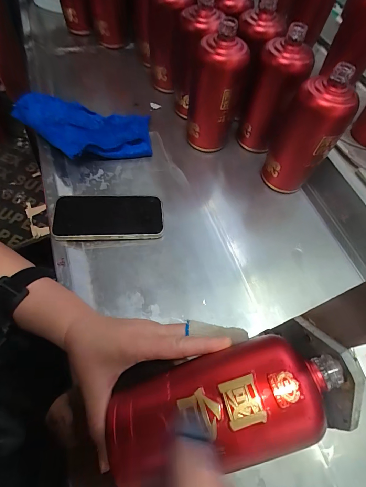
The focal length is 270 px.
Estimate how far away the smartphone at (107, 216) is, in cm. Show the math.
Edges: (53, 218), (163, 218)
Real size parallel to the image plane ≈ 16.5 cm
Apparent size = 163 − 53 = 110 px
Distance = focal length × real size ÷ apparent size = 270 × 16.5 ÷ 110 = 40.5 cm
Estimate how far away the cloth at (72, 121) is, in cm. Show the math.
Edges: (12, 116), (151, 146)
Real size parallel to the image plane ≈ 24.7 cm
Apparent size = √((151 − 12)² + (146 − 116)²) = 142 px
Distance = focal length × real size ÷ apparent size = 270 × 24.7 ÷ 142 = 47.0 cm
